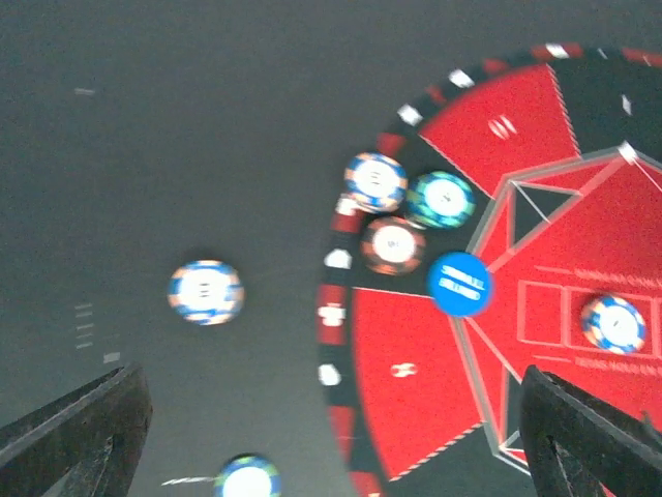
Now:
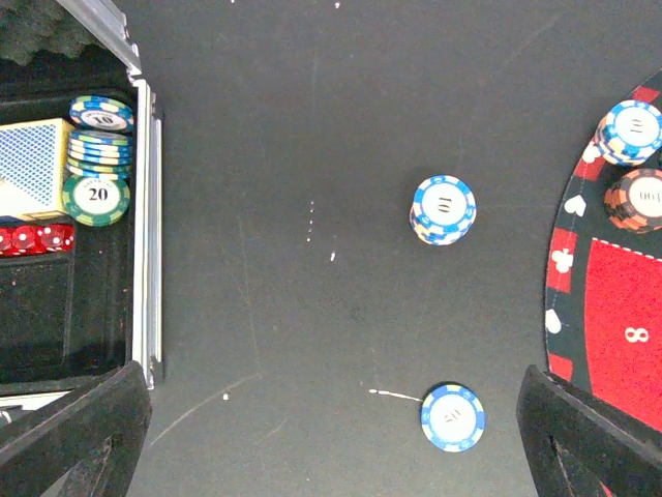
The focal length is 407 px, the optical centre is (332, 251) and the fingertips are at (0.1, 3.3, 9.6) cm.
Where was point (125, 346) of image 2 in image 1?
out of view
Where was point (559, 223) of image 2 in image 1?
[322, 279]
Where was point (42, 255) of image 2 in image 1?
out of view
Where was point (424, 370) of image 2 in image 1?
[214, 448]
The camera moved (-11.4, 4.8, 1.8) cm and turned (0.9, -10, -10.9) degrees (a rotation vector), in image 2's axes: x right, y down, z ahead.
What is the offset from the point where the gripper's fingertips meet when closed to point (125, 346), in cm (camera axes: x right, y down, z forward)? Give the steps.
Same point in image 1: out of view, so can't triangulate
Estimated depth: about 24.5 cm
Right of the camera: about -12.6 cm
Down from the camera: about 5.8 cm
Offset = (right, down, depth) - fingertips = (-12.6, 5.8, 24.5) - (0.1, 3.3, 9.6) = (-12.7, 2.5, 14.9) cm
Between the fingers? no
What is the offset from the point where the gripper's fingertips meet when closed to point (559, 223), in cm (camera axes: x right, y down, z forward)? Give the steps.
Same point in image 1: (322, 279)
Lens distortion: small
Corrected for the turn = (322, 279) rotated by (-0.9, 10, 10.9) degrees = (387, 290)
Parallax in x = 387 - 559 = -172 px
Pixels from centre = 387 - 332 = 55 px
Depth = (focal length * move right - pixels from centre * move ahead) / parallax = (407 * (-11.4) - 55 * 1.8) / (-172) = (-4639.8 - 99) / (-172) = -4738.8 / (-172) = 27.6 cm
Right of the camera: about 15.6 cm
Down from the camera: about -1.9 cm
Offset = (right, down, depth) - fingertips = (15.6, -1.9, 27.6) - (0.1, 3.3, 9.6) = (15.5, -5.2, 18.0) cm
Between the fingers? no
